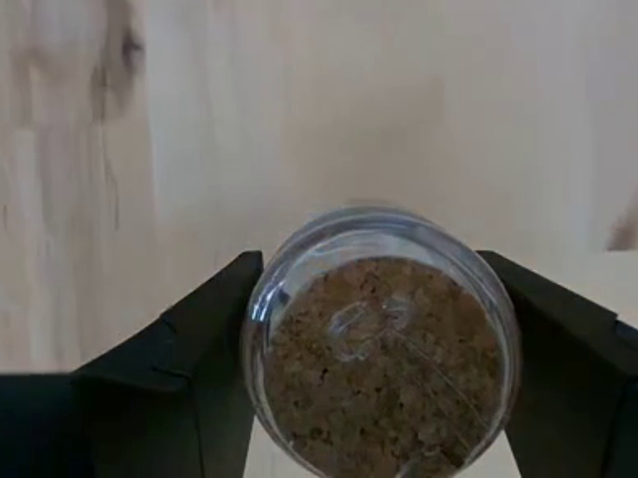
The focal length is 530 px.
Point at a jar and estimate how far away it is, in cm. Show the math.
Position in the image: (384, 338)
Edge pixels: (243, 341), (518, 341)
Apparent span = 518 - 243 = 275 px
Real span ≈ 3.8 cm
Depth = focal length * real span / apparent span = 530 * 3.8 / 275 = 7.3 cm
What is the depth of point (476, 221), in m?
0.159
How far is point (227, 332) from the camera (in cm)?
7.2
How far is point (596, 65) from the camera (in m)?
0.155
